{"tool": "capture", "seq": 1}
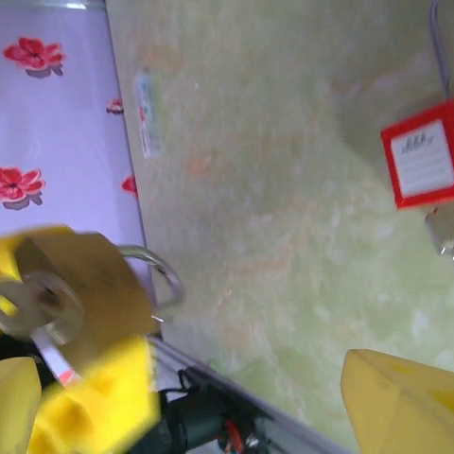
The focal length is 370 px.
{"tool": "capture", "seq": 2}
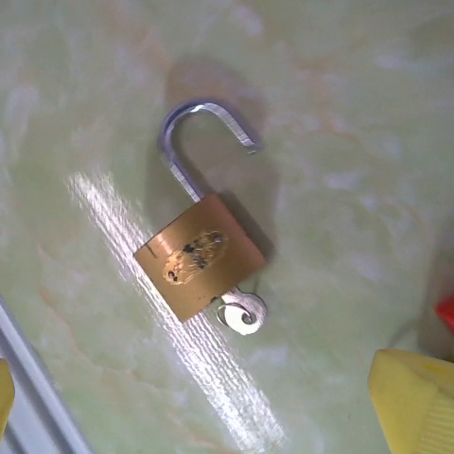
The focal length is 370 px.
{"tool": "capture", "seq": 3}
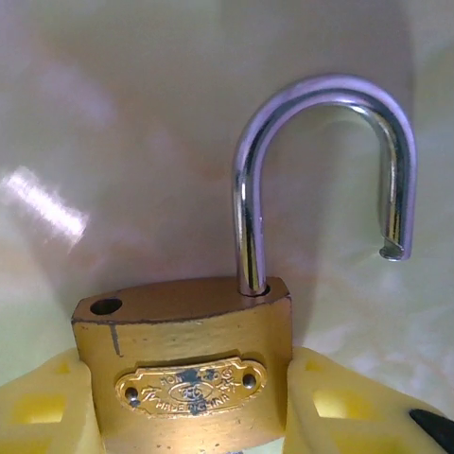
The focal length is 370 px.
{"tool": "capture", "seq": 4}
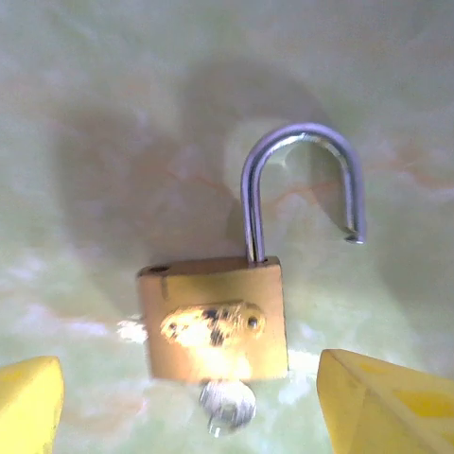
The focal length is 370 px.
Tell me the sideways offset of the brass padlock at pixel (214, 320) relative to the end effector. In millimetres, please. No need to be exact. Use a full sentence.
The lateral offset of the brass padlock at pixel (214, 320) from the gripper fingertips is 8 mm right.
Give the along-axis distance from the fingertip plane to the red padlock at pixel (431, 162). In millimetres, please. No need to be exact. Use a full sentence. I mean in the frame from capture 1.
Moving straight along its axis, the tool tip reaches the level of the red padlock at pixel (431, 162) after 104 mm.
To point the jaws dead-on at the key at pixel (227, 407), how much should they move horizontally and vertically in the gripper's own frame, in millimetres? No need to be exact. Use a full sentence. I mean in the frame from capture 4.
The end effector points straight at the key at pixel (227, 407) after shifting 15 mm right and 51 mm down.
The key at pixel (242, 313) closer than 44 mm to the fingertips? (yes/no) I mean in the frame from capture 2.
no
